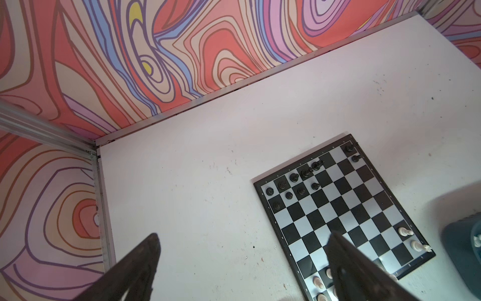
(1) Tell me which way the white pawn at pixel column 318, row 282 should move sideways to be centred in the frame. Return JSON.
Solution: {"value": "left"}
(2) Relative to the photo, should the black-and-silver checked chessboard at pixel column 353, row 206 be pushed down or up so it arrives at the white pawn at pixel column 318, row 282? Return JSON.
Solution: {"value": "down"}
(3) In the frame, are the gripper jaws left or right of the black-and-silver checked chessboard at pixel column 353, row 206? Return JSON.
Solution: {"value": "left"}
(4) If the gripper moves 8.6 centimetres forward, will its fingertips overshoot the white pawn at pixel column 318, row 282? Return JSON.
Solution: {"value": false}
